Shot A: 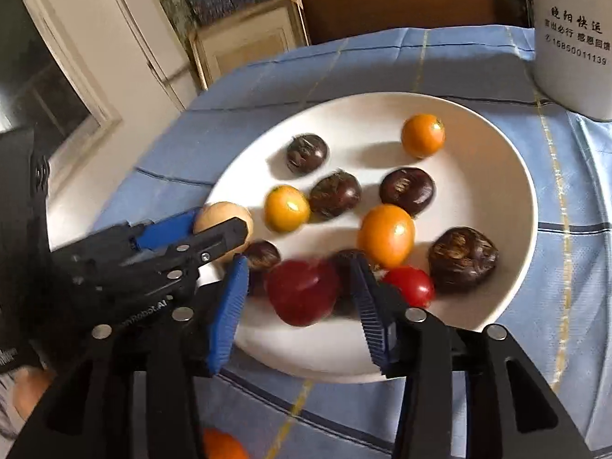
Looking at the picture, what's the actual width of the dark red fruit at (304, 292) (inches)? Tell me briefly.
I'd estimate 1.5 in.
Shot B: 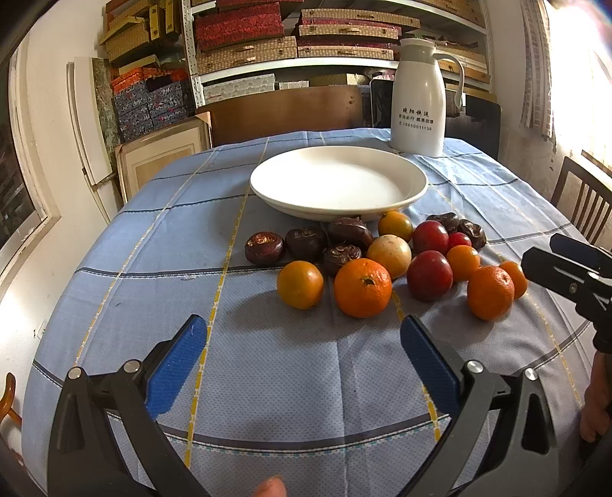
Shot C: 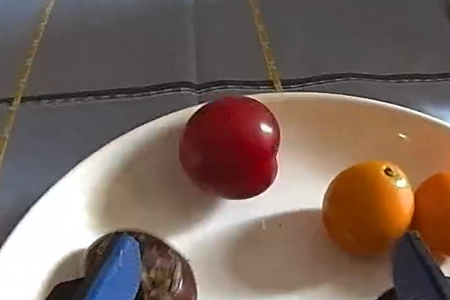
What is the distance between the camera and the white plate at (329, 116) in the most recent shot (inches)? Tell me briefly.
It's roughly 7.9 in from the lens.
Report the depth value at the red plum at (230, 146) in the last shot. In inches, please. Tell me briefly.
About 6.2 in from the camera.
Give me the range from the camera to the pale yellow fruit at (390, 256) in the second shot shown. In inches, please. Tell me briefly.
7.4 in.
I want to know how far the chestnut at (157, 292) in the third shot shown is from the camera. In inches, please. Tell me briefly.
Maybe 5.2 in.
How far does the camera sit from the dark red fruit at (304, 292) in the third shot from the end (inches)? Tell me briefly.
I'd estimate 5.4 in.
